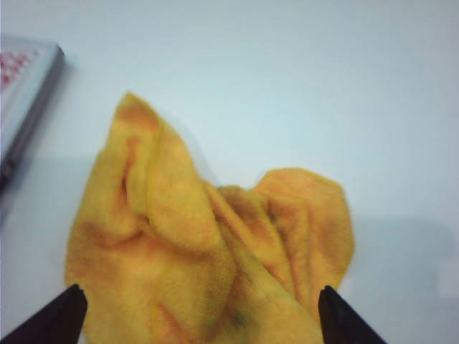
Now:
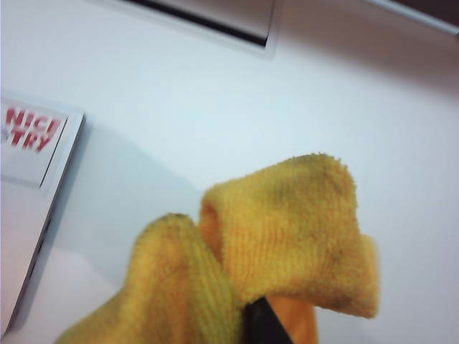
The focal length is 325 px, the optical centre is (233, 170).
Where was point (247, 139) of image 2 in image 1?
[280, 66]
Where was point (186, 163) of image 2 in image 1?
[193, 102]
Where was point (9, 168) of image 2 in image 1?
out of view
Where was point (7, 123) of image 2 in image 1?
out of view
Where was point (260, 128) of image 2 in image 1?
[298, 51]
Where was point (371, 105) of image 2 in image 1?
out of view
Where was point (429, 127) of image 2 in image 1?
out of view
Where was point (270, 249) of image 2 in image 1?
moved
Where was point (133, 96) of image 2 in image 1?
[125, 28]
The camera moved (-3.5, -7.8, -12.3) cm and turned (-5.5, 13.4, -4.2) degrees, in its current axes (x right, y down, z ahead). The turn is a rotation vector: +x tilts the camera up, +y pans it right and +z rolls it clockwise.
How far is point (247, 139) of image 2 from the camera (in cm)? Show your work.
Same point in image 1: (280, 66)
Lens distortion: small
With the camera's turn undone = (280, 66) rotated by (5.5, -13.4, 4.2) degrees = (213, 33)
Shift in y = 33 - 139 = -106 px
Pixels from centre = 33 - 170 = -137 px
Depth = (focal length * move down - pixels from centre * move ahead) / shift = (325 * (-7.8) - (-137) * (-12.3)) / (-106) = (-2535 - 1685.1) / (-106) = -4220.1 / (-106) = 39.8 cm
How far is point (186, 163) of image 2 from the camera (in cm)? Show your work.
Same point in image 1: (193, 102)
Lens distortion: small
With the camera's turn undone = (193, 102) rotated by (5.5, -13.4, 4.2) degrees = (117, 58)
Shift in y = 58 - 163 = -105 px
Pixels from centre = 58 - 170 = -112 px
Depth = (focal length * move down - pixels from centre * move ahead) / shift = (325 * (-7.8) - (-112) * (-12.3)) / (-105) = (-2535 - 1377.6) / (-105) = -3912.6 / (-105) = 37.3 cm
